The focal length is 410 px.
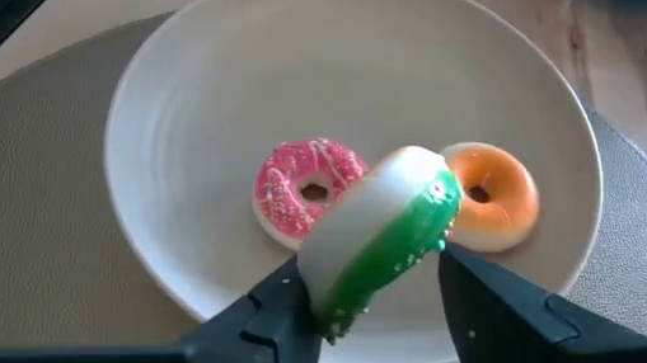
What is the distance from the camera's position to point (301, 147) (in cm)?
17.8

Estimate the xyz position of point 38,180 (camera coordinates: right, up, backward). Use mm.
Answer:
(-122, 0, -184)

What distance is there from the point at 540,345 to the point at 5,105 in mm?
240

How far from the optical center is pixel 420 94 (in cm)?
21.7

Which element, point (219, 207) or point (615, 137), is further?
point (615, 137)

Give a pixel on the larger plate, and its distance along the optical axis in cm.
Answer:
(191, 109), 19.3 cm

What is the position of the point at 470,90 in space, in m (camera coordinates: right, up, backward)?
(0.079, 0.048, -0.217)

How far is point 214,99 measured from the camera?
0.660 ft

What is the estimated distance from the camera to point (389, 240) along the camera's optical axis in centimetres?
7.3

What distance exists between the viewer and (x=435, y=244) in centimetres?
7.9

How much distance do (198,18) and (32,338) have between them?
0.148 m

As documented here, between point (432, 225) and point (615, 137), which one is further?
point (615, 137)

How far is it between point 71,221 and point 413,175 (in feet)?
0.513

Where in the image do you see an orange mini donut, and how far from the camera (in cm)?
[493,196], 17.5 cm

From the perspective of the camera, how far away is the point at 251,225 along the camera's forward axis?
17.7cm

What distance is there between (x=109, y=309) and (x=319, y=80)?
0.139 meters

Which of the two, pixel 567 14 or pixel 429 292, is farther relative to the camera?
pixel 567 14

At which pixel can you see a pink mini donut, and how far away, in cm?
(305, 189), 17.6 cm

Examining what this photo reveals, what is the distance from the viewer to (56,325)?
6.05 inches

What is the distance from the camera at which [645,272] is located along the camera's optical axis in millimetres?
177
